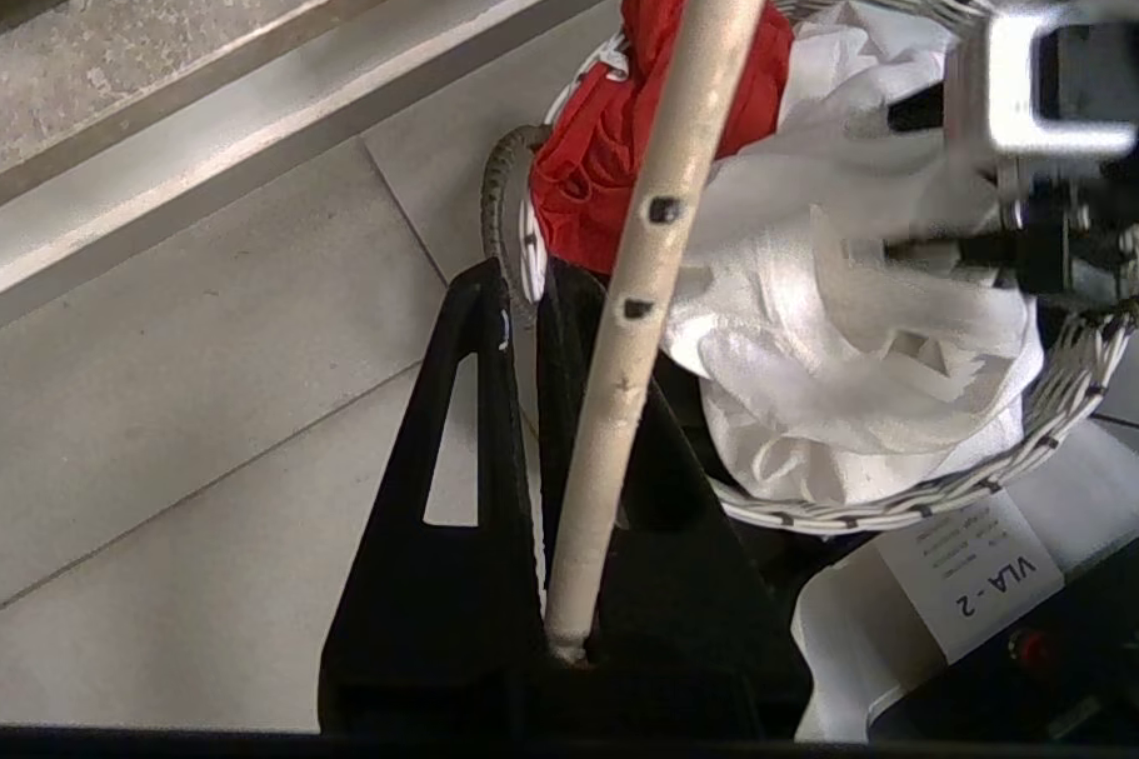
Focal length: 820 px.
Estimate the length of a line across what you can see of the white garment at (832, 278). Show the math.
Actual span ≈ 21.5 cm
Edges: (781, 113), (899, 490)
Span in the image = √((899 − 781)² + (490 − 113)²) = 395 px
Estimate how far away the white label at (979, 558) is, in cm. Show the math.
Actual span ≈ 9.7 cm
Edges: (912, 602), (1028, 526)
Span in the image = √((1028 − 912)² + (602 − 526)²) = 139 px
Depth = focal length × actual span ÷ span in the image = 820 × 9.7 ÷ 139 = 57.2 cm
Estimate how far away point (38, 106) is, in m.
0.561
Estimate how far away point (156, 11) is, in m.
0.571
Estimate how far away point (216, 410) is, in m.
0.807
